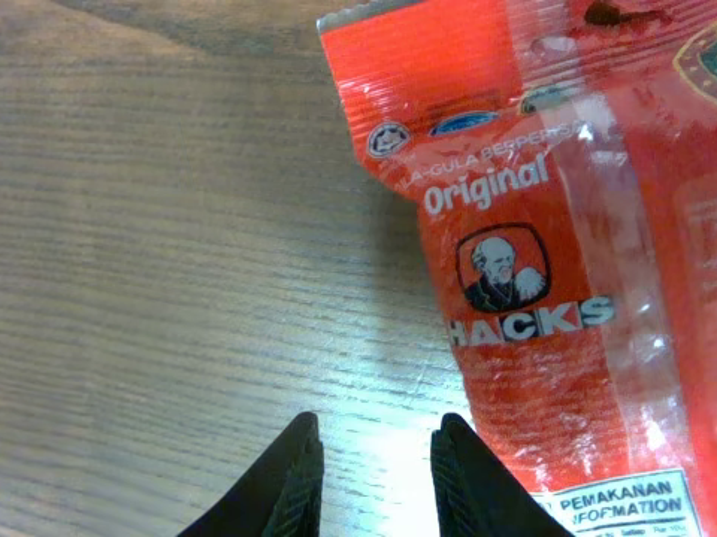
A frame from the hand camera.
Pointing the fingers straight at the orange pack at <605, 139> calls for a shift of 4 cm to the right and 6 cm up.
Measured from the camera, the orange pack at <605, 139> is 9 cm away.
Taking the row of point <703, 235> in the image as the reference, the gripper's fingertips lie below it.
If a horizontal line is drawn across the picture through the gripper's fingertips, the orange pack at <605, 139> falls above it.
